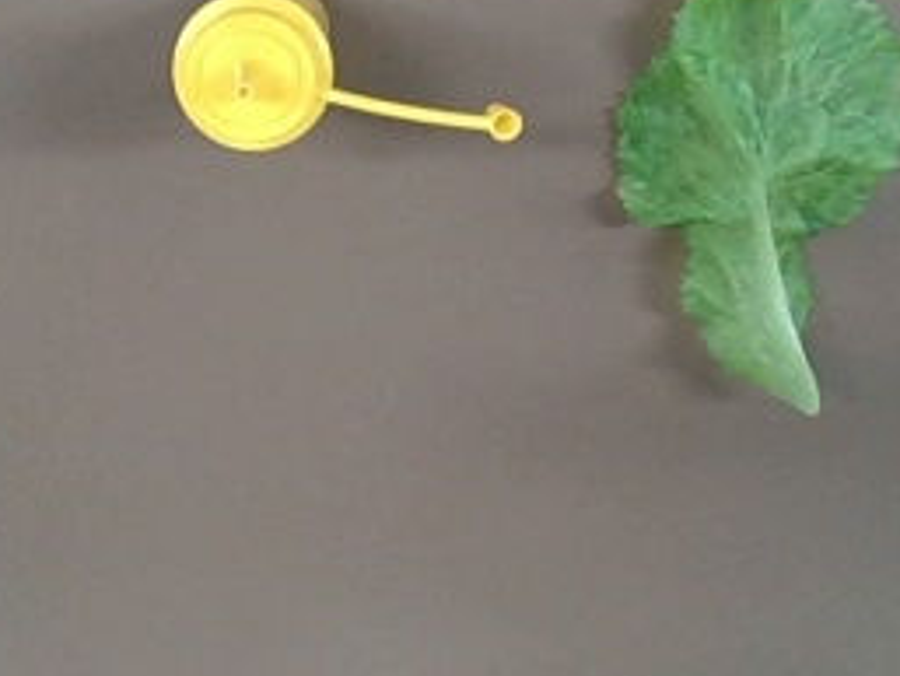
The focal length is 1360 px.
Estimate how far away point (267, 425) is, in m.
0.58
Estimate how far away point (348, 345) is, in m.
0.57
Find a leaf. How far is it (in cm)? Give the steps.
Pixel: (786, 96)
Opposite edges: (618, 124), (858, 212)
Span in pixels = sqrt((858 - 618)^2 + (212 - 124)^2) = 256 px
True span ≈ 10.5 cm
Distance from the camera = focal length * true span / span in pixels = 1360 * 10.5 / 256 = 55.8 cm
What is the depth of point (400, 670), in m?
0.61
